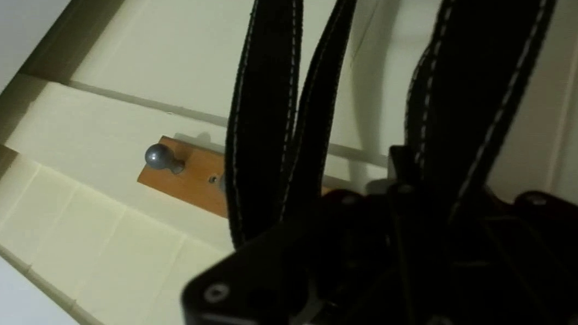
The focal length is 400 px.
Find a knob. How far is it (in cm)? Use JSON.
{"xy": [160, 159], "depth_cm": 29.1}
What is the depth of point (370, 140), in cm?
30.3
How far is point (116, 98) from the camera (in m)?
0.453
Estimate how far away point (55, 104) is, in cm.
46.0
